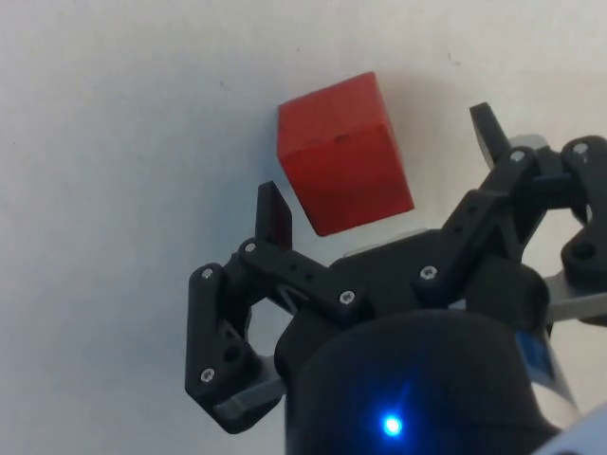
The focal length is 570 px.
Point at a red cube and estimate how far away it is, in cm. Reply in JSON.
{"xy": [338, 149], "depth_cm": 24.3}
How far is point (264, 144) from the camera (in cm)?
29.9
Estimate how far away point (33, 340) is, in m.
0.39
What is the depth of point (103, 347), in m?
0.40
